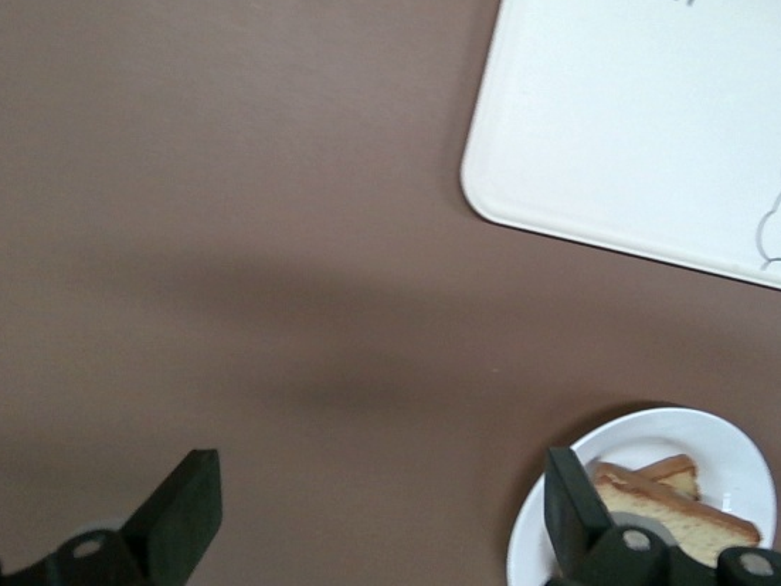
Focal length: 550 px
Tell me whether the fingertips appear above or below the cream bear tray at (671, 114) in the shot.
below

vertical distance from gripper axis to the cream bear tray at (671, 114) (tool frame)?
up 5.6 in

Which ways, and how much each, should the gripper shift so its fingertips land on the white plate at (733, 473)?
right 10.1 in, down 5.2 in, forward 9.9 in

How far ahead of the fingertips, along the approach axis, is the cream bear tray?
9.6 in

